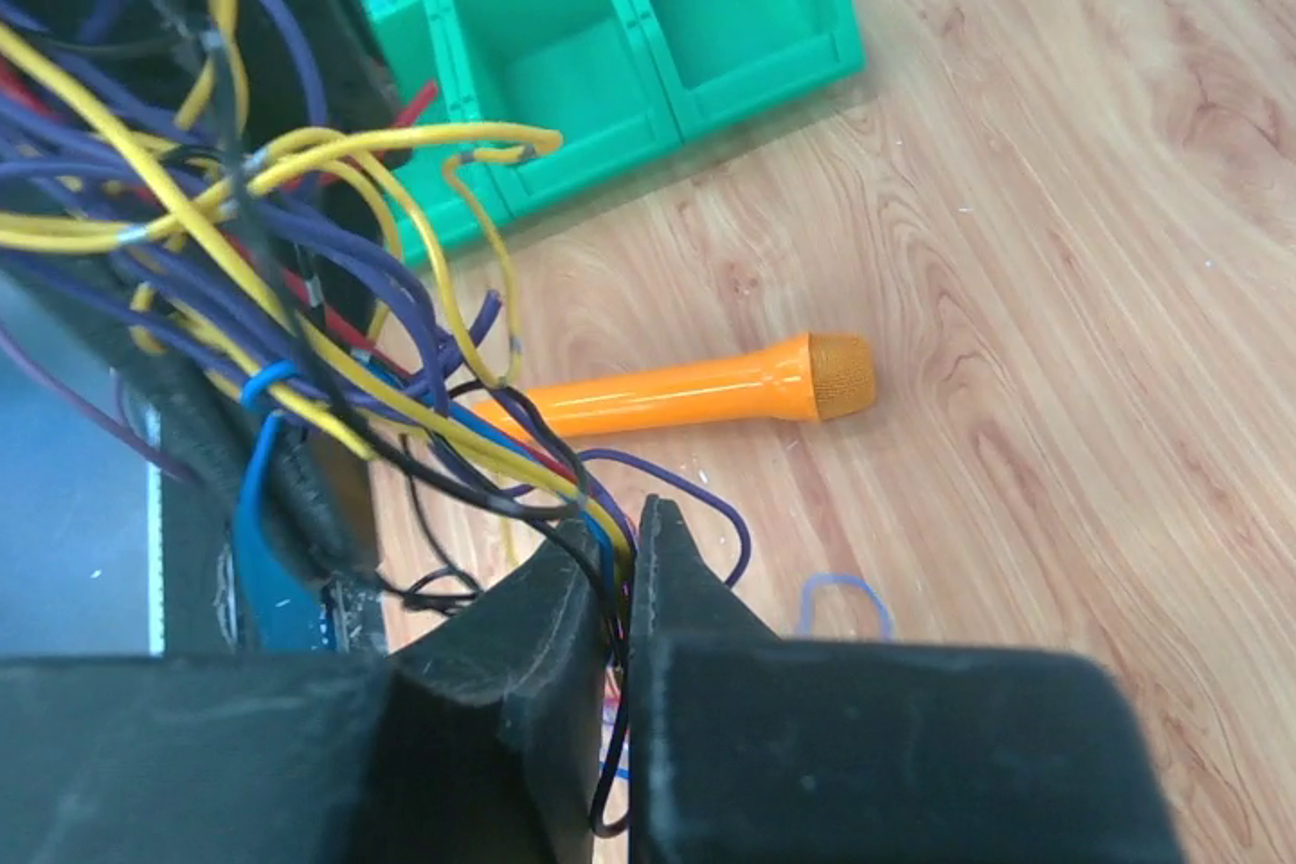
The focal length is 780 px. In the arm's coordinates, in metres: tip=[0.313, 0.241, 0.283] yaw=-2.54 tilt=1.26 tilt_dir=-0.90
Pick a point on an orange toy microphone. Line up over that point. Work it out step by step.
Orange toy microphone: pixel (801, 378)
Spot straight below the gripper: (765, 652)
Error right in the image ≈ 0.031 m
Error up in the image ≈ 0.129 m
Image right, in the arm's axes = (cos(yaw), sin(yaw)) = (cos(-2.54), sin(-2.54)) = (-0.824, -0.566)
Image up, in the arm's axes = (-sin(yaw), cos(yaw)) = (0.566, -0.824)
Move = error right × image right + error up × image up = 0.031 × (-0.824, -0.566) + 0.129 × (0.566, -0.824) = (0.047, -0.124) m
Goal = tip + move = (0.313, 0.241) + (0.047, -0.124) = (0.360, 0.117) m
Distance to move = √(0.047² + (-0.124)²) = 0.133 m
Lined up already (within 0.02 m)? 0.133 ≥ 0.02, so no
